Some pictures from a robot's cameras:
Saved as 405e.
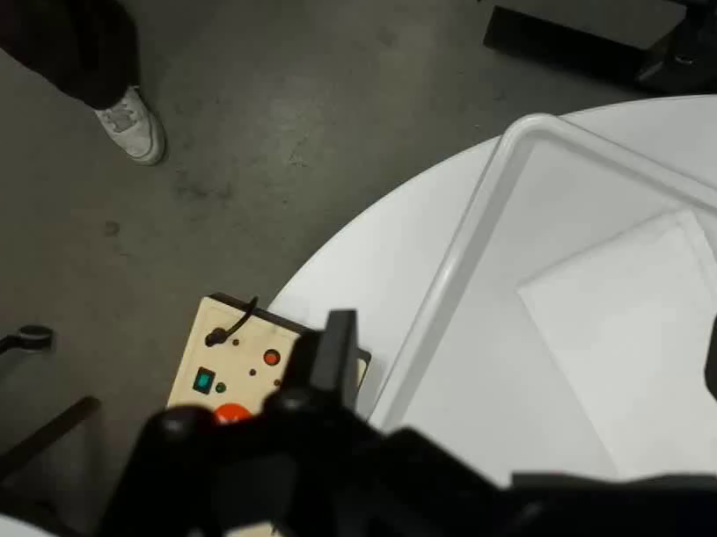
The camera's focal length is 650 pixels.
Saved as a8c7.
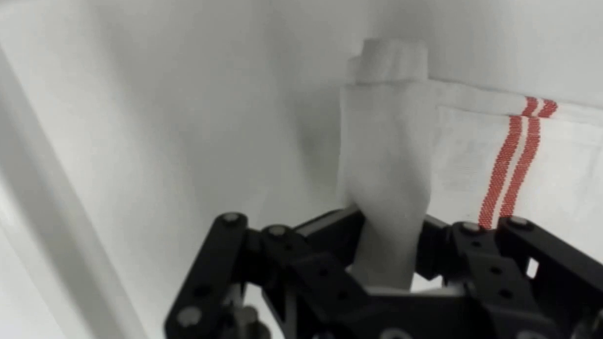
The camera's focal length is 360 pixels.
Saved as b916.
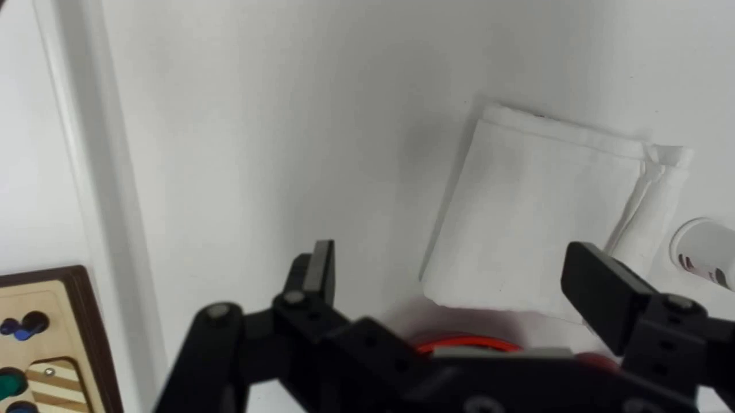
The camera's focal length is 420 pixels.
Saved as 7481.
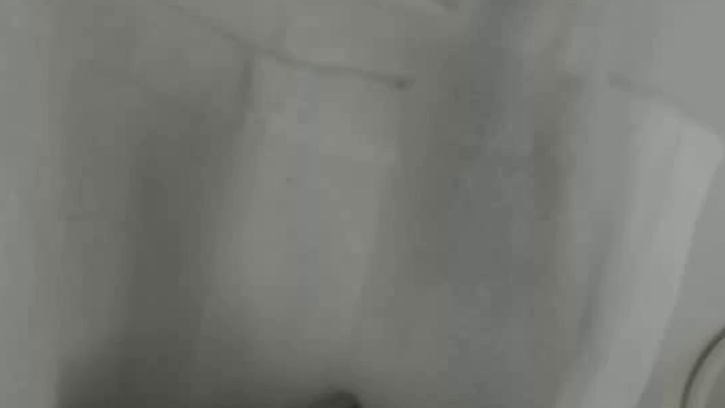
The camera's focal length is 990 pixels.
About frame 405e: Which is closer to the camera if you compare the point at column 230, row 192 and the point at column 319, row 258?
In the comparison between the point at column 230, row 192 and the point at column 319, row 258, the closer to the camera is the point at column 319, row 258.
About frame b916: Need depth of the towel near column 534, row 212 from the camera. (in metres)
From where the picture was taken, the towel near column 534, row 212 is about 0.326 m away.
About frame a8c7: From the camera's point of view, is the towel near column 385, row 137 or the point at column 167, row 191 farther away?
Given the point at column 167, row 191 and the towel near column 385, row 137, the farther one from the lens is the point at column 167, row 191.
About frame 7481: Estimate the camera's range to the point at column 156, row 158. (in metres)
The range from the camera to the point at column 156, row 158 is 0.183 m.
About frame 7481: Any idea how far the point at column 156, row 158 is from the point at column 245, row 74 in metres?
In the real scene, the point at column 156, row 158 and the point at column 245, row 74 are separated by 0.022 m, point to point.
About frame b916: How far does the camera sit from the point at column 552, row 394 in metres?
In camera coordinates, the point at column 552, row 394 has a depth of 0.086 m.
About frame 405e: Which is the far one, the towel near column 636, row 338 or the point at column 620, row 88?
Between the towel near column 636, row 338 and the point at column 620, row 88, the more distant from the lens is the point at column 620, row 88.
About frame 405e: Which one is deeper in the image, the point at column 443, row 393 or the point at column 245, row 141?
From the camera's viewpoint, the farther of the point at column 245, row 141 and the point at column 443, row 393 is the point at column 245, row 141.
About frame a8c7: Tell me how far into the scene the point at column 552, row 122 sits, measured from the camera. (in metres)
The camera sees the point at column 552, row 122 at a depth of 0.250 m.
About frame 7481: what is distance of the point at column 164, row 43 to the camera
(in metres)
The range from the camera to the point at column 164, row 43 is 0.181 m.
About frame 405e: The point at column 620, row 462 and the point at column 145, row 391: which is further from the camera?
When the point at column 620, row 462 and the point at column 145, row 391 are compared by camera distance, the farther is the point at column 145, row 391.
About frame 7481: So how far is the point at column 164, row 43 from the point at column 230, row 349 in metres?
A string stretched from the point at column 164, row 43 to the point at column 230, row 349 would measure 0.059 m.
